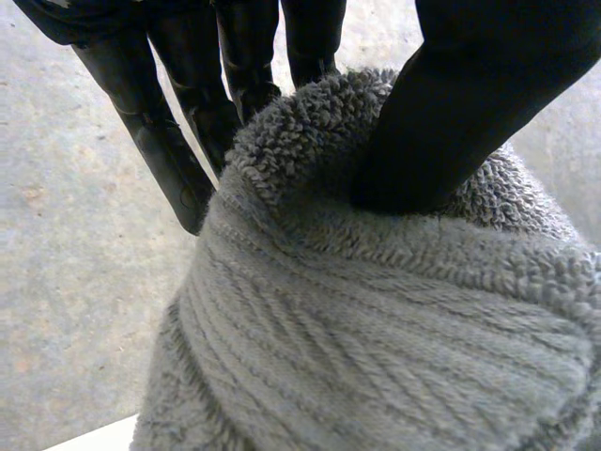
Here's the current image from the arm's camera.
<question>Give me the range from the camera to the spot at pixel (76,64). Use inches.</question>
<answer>24.2 in</answer>
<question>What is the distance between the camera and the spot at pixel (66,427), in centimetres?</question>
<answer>60.8 cm</answer>
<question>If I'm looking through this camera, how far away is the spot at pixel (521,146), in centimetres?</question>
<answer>115.9 cm</answer>
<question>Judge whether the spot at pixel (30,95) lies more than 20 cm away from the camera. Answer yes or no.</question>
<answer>yes</answer>
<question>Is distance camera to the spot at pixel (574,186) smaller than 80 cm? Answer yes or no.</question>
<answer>no</answer>
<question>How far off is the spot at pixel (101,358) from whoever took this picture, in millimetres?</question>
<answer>631 mm</answer>
